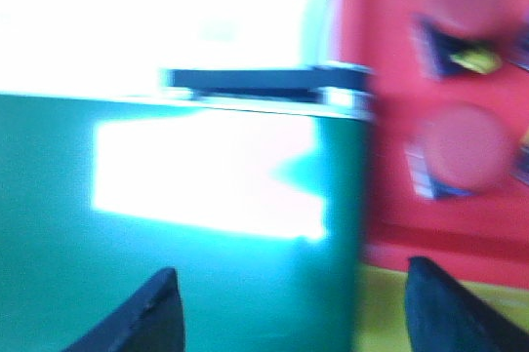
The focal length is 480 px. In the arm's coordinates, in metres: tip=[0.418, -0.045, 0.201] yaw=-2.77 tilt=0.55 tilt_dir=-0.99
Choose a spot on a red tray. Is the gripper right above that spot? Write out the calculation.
Red tray: at (508, 236)
Spot straight below the gripper: (330, 279)
Offset right in the picture ~ 0.098 m
Offset up in the picture ~ 0.020 m
Picture right, in the arm's axes = (cos(yaw), sin(yaw)) = (cos(-2.77), sin(-2.77)) = (-0.932, -0.363)
Picture up, in the arm's axes = (-sin(yaw), cos(yaw)) = (0.363, -0.932)
Move = offset right * picture right + offset up * picture up = 0.098 * (-0.932, -0.363) + 0.020 * (0.363, -0.932) = (-0.084, -0.054) m
Target = tip + move = (0.418, -0.045) + (-0.084, -0.054) = (0.334, -0.099) m
Length of the move = sqrt((-0.084)**2 + (-0.054)**2) = 0.100 m
Lined up (within 0.02 m)? 0.100 >= 0.02, so no
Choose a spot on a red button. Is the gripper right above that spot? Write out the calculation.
Red button: at (468, 146)
Spot straight below the gripper: (330, 279)
Offset right in the picture ~ 0.063 m
Offset up in the picture ~ 0.057 m
Picture right, in the arm's axes = (cos(yaw), sin(yaw)) = (cos(-2.77), sin(-2.77)) = (-0.932, -0.363)
Picture up, in the arm's axes = (-sin(yaw), cos(yaw)) = (0.363, -0.932)
Move = offset right * picture right + offset up * picture up = 0.063 * (-0.932, -0.363) + 0.057 * (0.363, -0.932) = (-0.038, -0.076) m
Target = tip + move = (0.418, -0.045) + (-0.038, -0.076) = (0.380, -0.121) m
Length of the move = sqrt((-0.038)**2 + (-0.076)**2) = 0.085 m
Lined up (within 0.02 m)? 0.085 >= 0.02, so no
